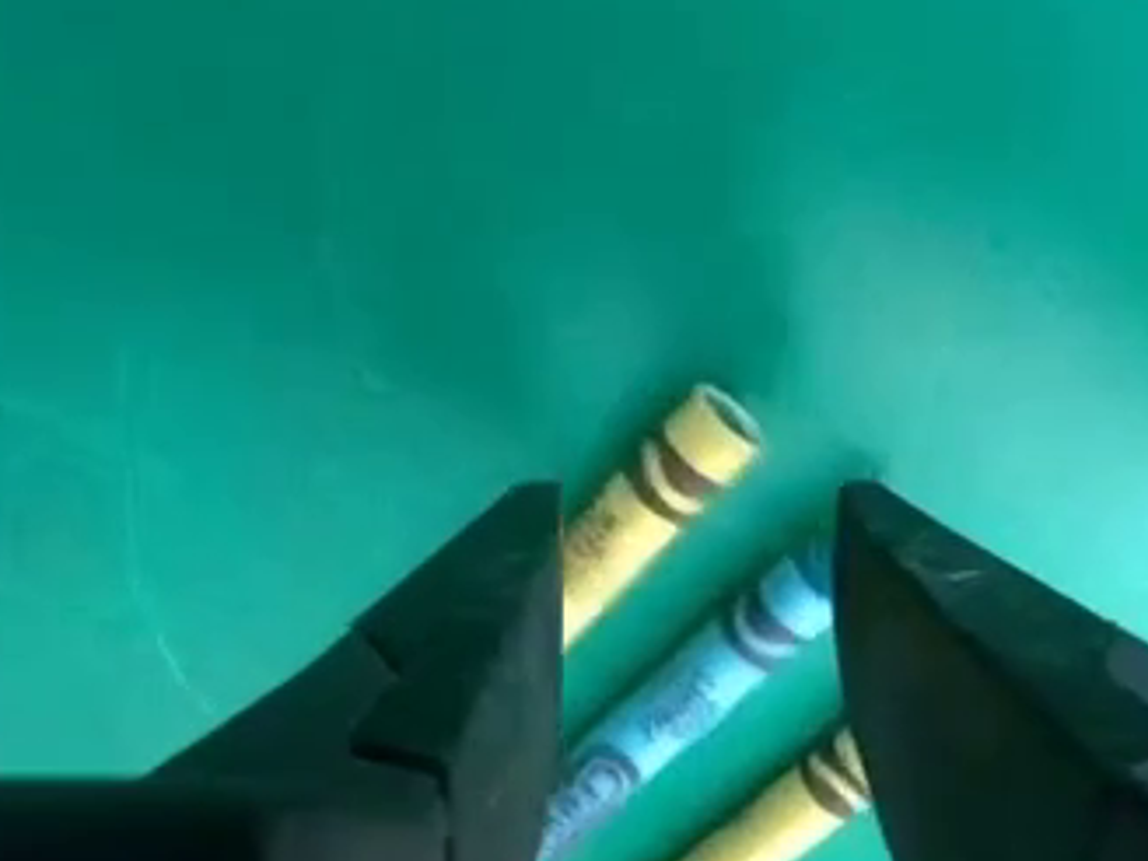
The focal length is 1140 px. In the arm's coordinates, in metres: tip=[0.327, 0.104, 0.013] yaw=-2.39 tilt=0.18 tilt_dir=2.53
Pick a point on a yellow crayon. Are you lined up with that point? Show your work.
Yellow crayon: pixel (656, 498)
Where the gripper would land: (713, 482)
Gap right in the picture: about -0.006 m
Gap up in the picture: about -0.002 m
Picture right, in the arm's axes = (cos(yaw), sin(yaw)) = (cos(-2.39), sin(-2.39)) = (-0.731, -0.683)
Picture up, in the arm's axes = (-sin(yaw), cos(yaw)) = (0.683, -0.731)
Move = gap right * picture right + gap up * picture up = -0.006 * (-0.731, -0.683) + (-0.002) * (0.683, -0.731) = (0.003, 0.006) m
Target = tip + move = (0.327, 0.104) + (0.003, 0.006) = (0.330, 0.110) m
Length of the move = sqrt(0.003^2 + 0.006^2) = 0.007 m
Lined up (within 0.02 m)? 0.007 < 0.02, so yes
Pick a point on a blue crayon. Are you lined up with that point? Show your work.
Blue crayon: pixel (705, 684)
Where the gripper would land: (713, 482)
Gap right in the picture: about 0.000 m
Gap up in the picture: about -0.028 m
Picture right, in the arm's axes = (cos(yaw), sin(yaw)) = (cos(-2.39), sin(-2.39)) = (-0.731, -0.683)
Picture up, in the arm's axes = (-sin(yaw), cos(yaw)) = (0.683, -0.731)
Move = gap right * picture right + gap up * picture up = 0.000 * (-0.731, -0.683) + (-0.028) * (0.683, -0.731) = (-0.019, 0.020) m
Target = tip + move = (0.327, 0.104) + (-0.019, 0.020) = (0.308, 0.124) m
Length of the move = sqrt((-0.019)^2 + 0.020^2) = 0.028 m
Lined up (within 0.02 m)? 0.028 >= 0.02, so no
